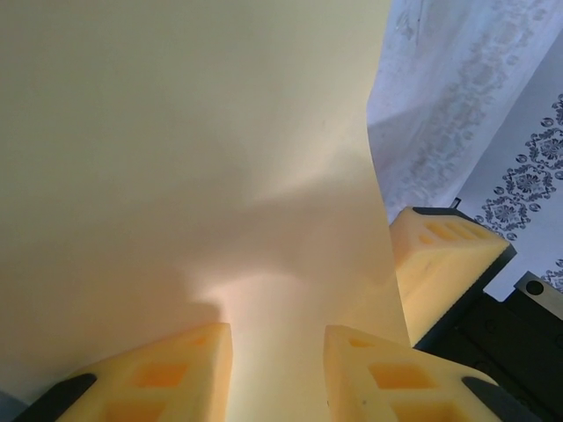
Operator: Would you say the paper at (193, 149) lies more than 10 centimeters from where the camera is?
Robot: No
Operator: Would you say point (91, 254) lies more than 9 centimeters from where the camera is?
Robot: No
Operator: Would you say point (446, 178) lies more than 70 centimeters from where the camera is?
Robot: No
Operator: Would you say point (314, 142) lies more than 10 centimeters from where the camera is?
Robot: No
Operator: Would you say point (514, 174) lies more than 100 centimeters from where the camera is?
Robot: No
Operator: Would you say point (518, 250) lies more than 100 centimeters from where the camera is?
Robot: No
